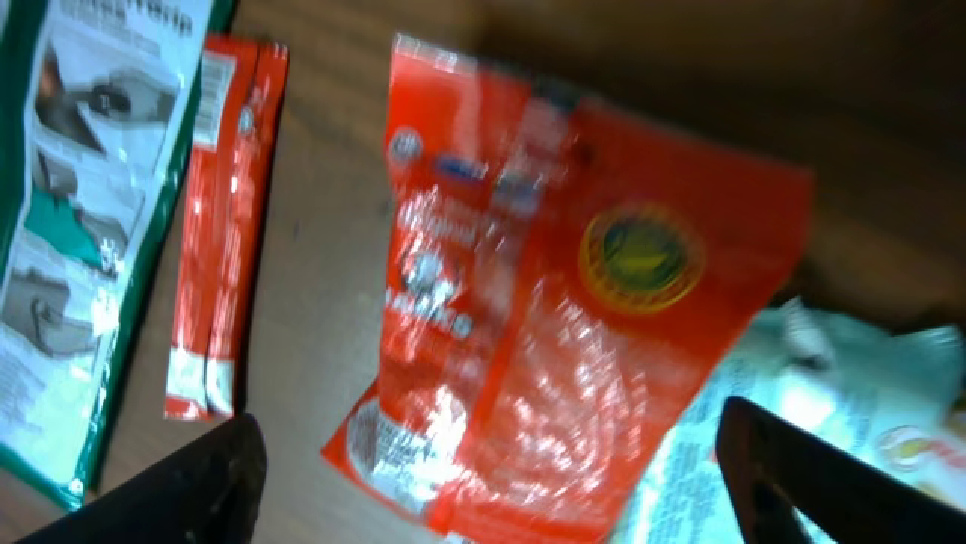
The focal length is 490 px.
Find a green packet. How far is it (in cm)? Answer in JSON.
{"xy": [101, 98], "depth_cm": 18.6}
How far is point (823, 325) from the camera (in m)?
0.14
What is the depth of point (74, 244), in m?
0.20
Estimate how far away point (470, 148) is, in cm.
13.4
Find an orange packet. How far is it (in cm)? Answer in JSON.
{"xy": [243, 65], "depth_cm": 17.9}
